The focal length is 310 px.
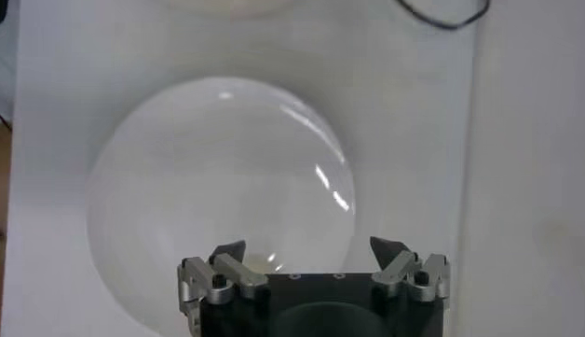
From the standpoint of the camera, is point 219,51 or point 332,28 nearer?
point 219,51

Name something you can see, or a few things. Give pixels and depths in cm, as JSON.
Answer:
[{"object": "bare plate", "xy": [183, 185], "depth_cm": 36.2}]

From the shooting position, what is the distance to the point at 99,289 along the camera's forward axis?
0.343 meters

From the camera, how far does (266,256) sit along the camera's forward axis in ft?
1.283

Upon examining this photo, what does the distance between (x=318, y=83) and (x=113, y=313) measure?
37.3 centimetres

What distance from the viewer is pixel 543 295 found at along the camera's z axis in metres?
0.373

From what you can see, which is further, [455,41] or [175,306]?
[455,41]

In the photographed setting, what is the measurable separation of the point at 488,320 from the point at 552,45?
15.18 inches

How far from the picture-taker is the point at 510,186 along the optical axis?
425 mm

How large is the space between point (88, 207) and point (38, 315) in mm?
131

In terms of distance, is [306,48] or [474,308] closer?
[306,48]

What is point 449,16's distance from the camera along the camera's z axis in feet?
1.525

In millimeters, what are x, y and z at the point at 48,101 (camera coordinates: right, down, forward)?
(-261, -72, 330)

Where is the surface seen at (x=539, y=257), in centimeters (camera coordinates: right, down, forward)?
(31.4, 11.2, 38.0)

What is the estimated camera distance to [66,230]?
33.5cm

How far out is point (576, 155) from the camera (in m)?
0.351

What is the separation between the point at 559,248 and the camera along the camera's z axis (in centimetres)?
36.0

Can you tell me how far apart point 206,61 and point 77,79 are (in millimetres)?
140
